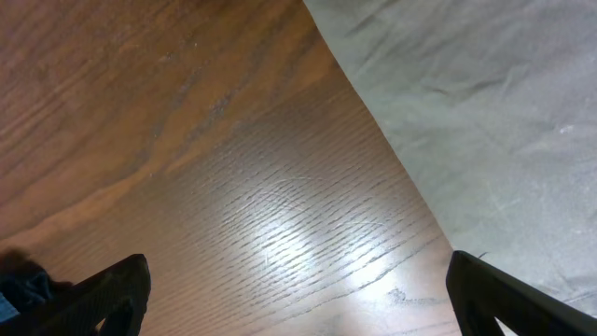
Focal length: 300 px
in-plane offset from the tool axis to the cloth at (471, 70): right 112 millimeters / up 47 millimeters
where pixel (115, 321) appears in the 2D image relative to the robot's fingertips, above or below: below
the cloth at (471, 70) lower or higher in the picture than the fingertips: higher
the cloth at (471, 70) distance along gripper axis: 130 millimeters
